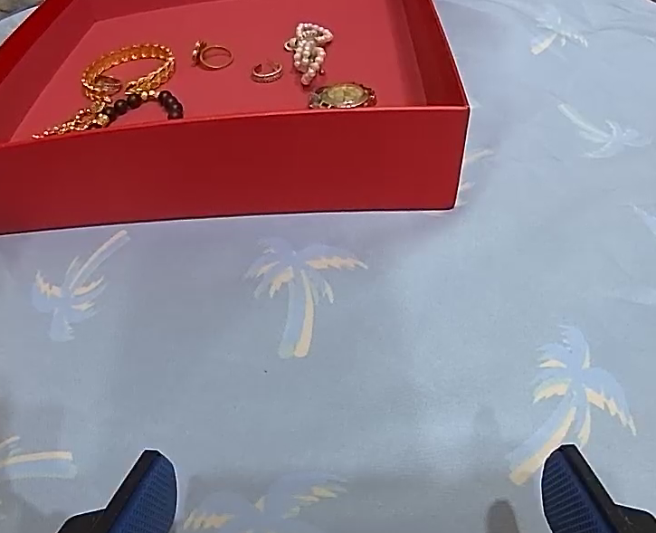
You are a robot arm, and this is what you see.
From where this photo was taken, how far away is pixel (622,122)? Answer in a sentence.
The depth is 262mm.
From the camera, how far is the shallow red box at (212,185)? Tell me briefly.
Looks like 213mm.
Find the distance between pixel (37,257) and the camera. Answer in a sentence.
It's about 214mm away.
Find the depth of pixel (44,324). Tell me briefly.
About 185mm.
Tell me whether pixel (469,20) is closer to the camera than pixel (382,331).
nope
